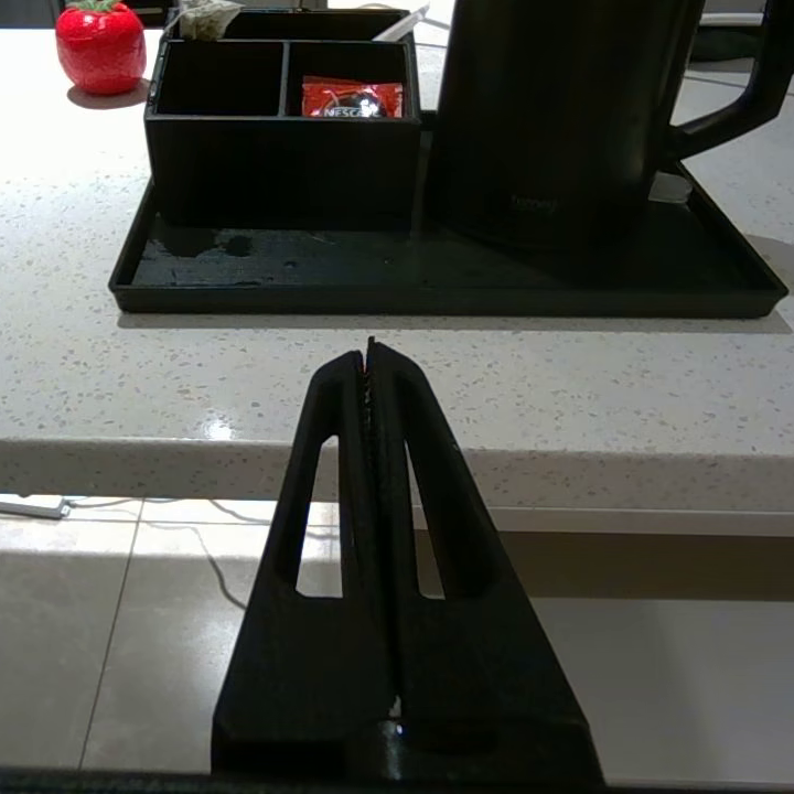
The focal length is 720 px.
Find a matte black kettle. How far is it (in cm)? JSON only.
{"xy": [557, 139], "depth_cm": 37.6}
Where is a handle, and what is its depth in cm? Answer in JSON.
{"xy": [729, 122], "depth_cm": 39.3}
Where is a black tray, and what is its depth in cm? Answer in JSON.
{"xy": [680, 271], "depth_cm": 39.8}
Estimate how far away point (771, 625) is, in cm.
71.5
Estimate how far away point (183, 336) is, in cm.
36.1
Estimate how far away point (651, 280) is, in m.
0.39
